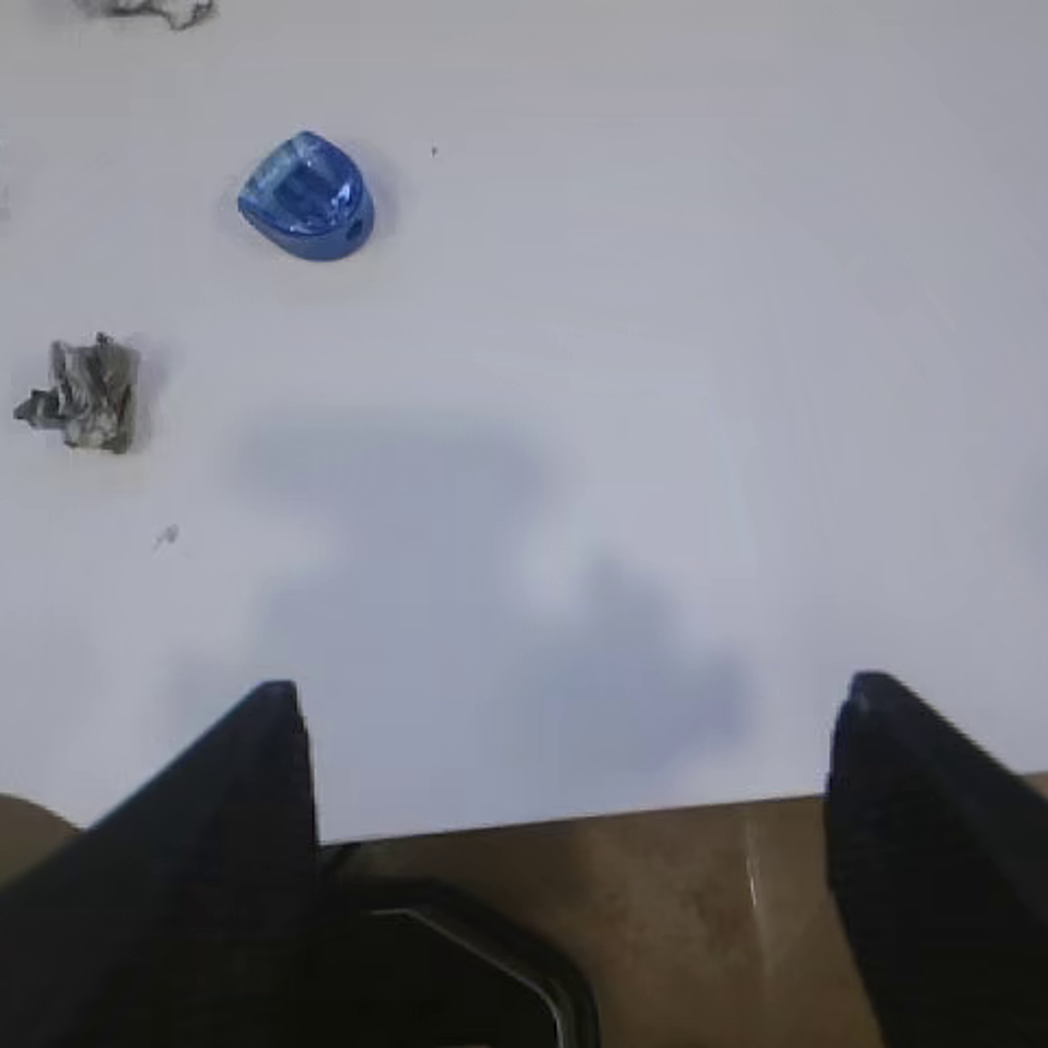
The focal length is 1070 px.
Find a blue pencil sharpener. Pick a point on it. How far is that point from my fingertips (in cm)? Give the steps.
Where the fingertips would meet: at (564, 707), depth ≈ 12.1 cm
Blue pencil sharpener: at (304, 197), depth ≈ 35.2 cm
Forward = object depth - fingertip depth = 35.2 - 12.1 = 23.1 cm
Right of the fingertips ≈ -8.7 cm
Down from the fingertips ≈ -11.9 cm
Distance = √(forward² + right² + down²) = √(23.1² + (-8.7)² + (-11.9)²) = 27.4 cm
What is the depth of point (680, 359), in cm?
34.7
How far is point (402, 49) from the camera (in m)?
0.384
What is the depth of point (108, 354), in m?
0.335
